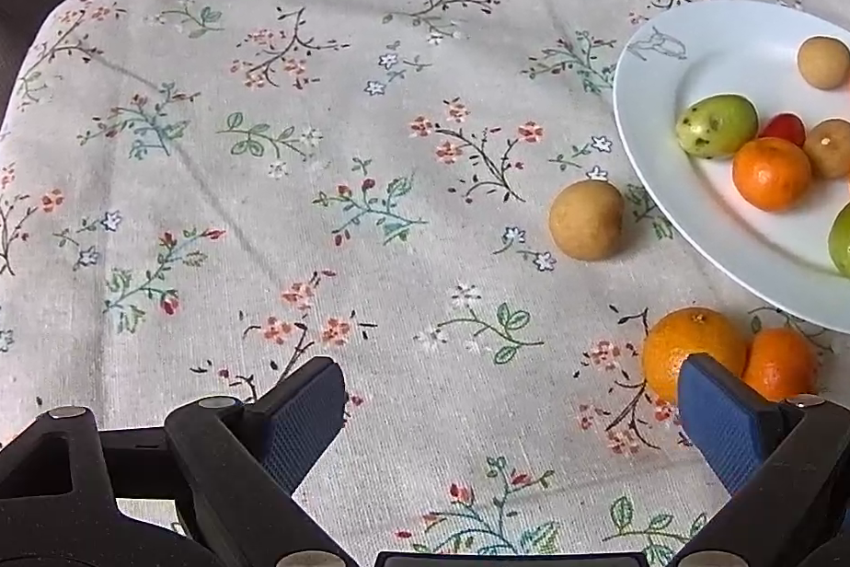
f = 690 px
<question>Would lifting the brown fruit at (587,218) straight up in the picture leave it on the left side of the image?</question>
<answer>No.</answer>
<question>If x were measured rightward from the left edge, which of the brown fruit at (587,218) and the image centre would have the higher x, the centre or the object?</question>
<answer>The object.</answer>
